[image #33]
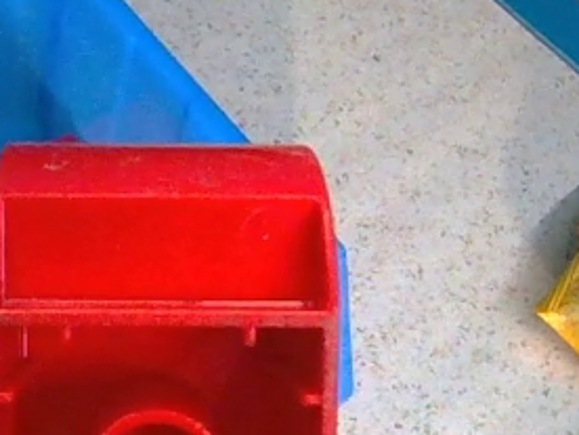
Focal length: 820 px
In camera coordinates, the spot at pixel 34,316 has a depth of 6.9 centimeters.
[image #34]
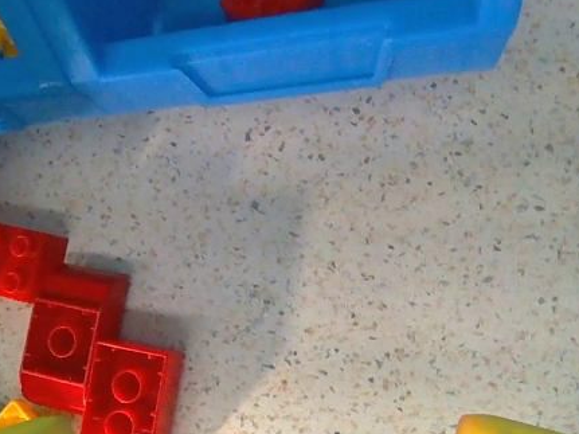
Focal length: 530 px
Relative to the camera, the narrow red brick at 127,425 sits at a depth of 20.2 centimeters.
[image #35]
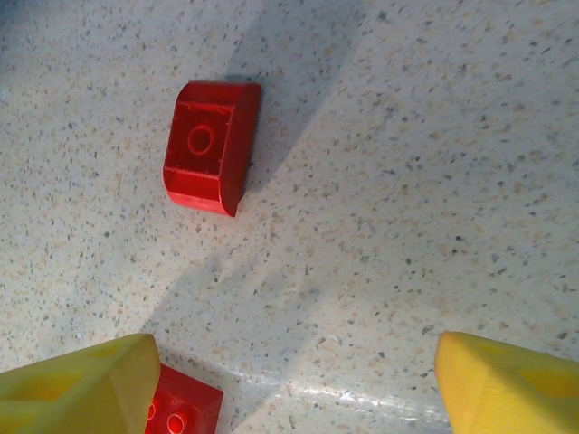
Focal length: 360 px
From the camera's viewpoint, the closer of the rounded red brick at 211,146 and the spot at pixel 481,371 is the spot at pixel 481,371.
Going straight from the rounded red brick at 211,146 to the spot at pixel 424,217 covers 9.4 centimeters.
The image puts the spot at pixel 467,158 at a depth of 13.8 centimeters.
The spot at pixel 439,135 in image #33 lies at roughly 49.2 centimeters from the camera.
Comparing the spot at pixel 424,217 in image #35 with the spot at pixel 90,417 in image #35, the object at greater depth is the spot at pixel 424,217 in image #35.
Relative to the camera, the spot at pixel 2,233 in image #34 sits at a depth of 22.4 centimeters.
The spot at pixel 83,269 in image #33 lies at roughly 7.4 centimeters from the camera.
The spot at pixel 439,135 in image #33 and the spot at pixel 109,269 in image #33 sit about 43.3 centimeters from each other.
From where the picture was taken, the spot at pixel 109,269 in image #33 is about 7.4 centimeters away.
